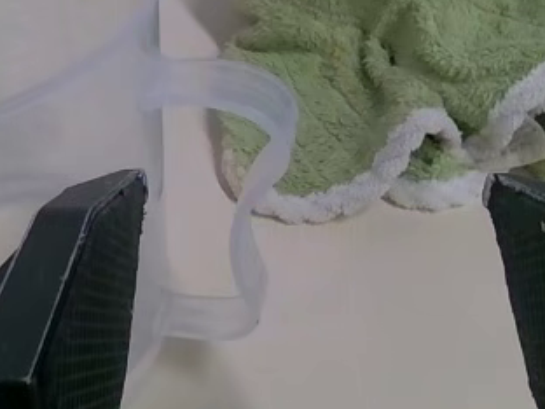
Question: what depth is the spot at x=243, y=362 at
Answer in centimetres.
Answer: Depth: 19.4 centimetres.

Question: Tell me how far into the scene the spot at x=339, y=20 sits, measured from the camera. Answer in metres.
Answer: Maybe 0.264 metres.

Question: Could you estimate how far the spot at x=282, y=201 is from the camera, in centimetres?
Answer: 22.8 centimetres from the camera.

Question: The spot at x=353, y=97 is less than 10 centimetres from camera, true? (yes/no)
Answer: no

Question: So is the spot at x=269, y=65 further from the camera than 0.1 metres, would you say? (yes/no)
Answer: yes

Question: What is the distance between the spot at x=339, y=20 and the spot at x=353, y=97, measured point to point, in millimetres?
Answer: It comes to 32 millimetres.

